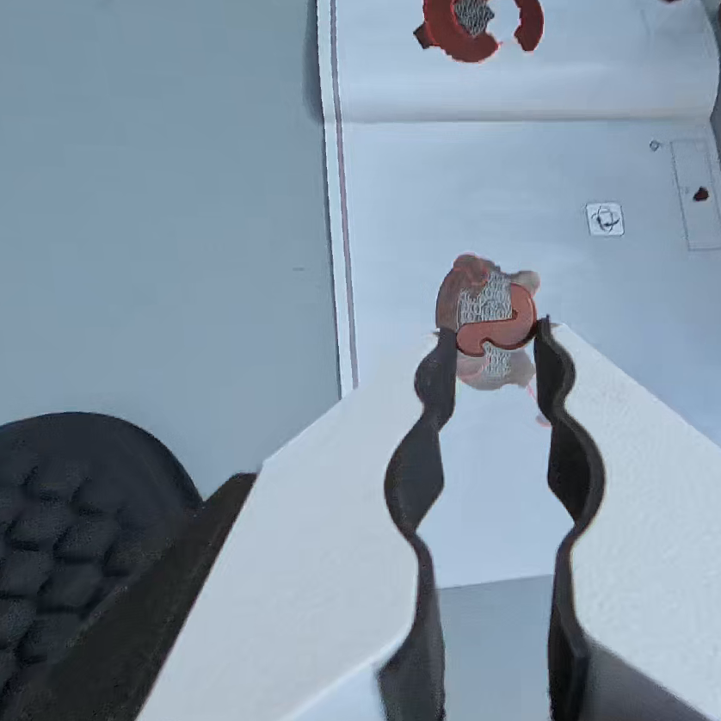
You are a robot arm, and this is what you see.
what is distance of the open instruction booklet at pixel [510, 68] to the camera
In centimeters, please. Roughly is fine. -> Somewhere near 30 cm.
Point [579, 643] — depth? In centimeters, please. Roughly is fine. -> Close to 7 cm.
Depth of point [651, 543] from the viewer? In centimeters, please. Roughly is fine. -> About 8 cm from the camera.
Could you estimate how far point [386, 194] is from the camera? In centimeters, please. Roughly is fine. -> I'd estimate 30 cm.
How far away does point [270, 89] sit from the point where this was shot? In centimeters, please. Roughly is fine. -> The camera is 32 cm from point [270, 89].
